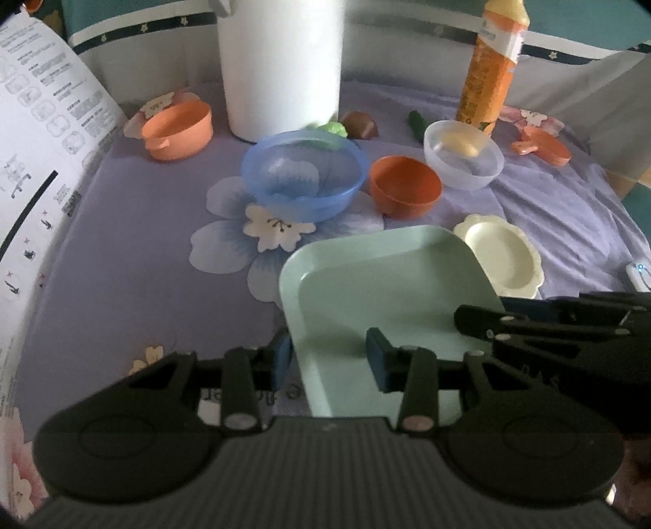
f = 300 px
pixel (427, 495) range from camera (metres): 0.04
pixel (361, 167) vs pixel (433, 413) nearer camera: pixel (433, 413)
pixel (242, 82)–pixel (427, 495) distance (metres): 0.35
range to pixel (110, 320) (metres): 0.20
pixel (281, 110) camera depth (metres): 0.30
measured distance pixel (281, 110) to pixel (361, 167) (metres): 0.13
